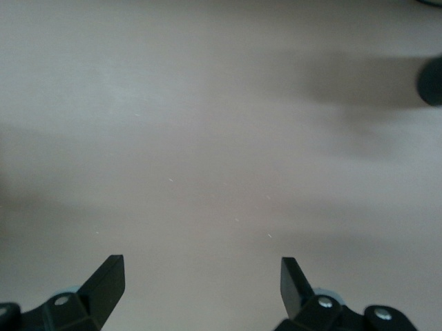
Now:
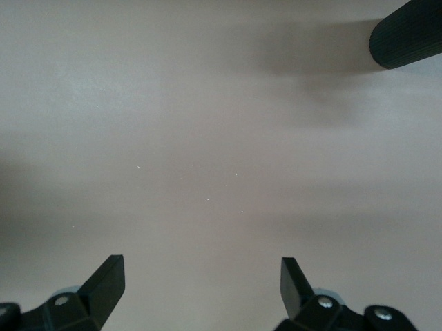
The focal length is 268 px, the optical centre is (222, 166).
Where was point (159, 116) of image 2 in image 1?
[197, 132]
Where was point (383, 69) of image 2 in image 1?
[429, 107]
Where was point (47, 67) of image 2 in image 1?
[94, 73]
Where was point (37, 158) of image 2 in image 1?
[71, 160]
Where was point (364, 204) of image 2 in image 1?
[395, 241]
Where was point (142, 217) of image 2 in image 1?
[168, 230]
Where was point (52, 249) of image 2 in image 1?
[74, 253]
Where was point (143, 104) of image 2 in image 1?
[182, 118]
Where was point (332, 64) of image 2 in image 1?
[376, 97]
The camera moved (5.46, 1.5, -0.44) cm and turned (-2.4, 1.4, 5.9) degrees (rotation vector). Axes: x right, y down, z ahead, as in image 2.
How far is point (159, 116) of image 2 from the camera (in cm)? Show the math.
In image 1: (197, 132)
Lens distortion: small
Corrected for the turn = (197, 132) rotated by (2.4, -1.4, -5.9) degrees = (186, 124)
Disparity in x = 186 - 159 = 27 px
Pixels from centre = 186 - 222 = -36 px
Depth = (focal length * move right - pixels from centre * move ahead) / disparity = (268 * 5.46 - (-36) * (-0.44)) / 27 = (1463.28 - 15.84) / 27 = 1447.44 / 27 = 53.6 cm
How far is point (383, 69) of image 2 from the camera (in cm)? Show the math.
In image 1: (429, 107)
Lens distortion: small
Corrected for the turn = (429, 107) rotated by (2.4, -1.4, -5.9) degrees = (413, 76)
Disparity in x = 413 - 383 = 30 px
Pixels from centre = 413 - 222 = 191 px
Depth = (focal length * move right - pixels from centre * move ahead) / disparity = (268 * 5.46 - 191 * (-0.44)) / 30 = (1463.28 - (-84.04)) / 30 = 1547.32 / 30 = 51.6 cm
